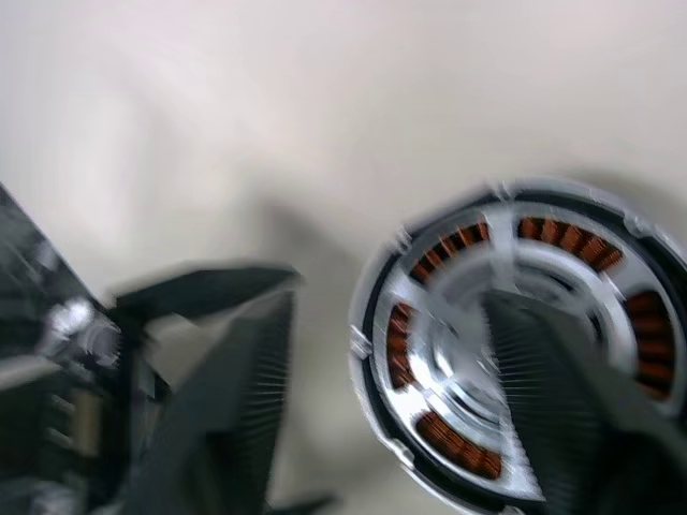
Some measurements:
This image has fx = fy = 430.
### the surface at 524,255 further than 6.4 cm from cam
True or false?
True

### For the surface at 135,382 and the surface at 560,302, which is farther from the camera?
surface at 135,382

### Quick one: depth of the surface at 486,207? In centimeters, please. Roughly is fine. Just the number.
11

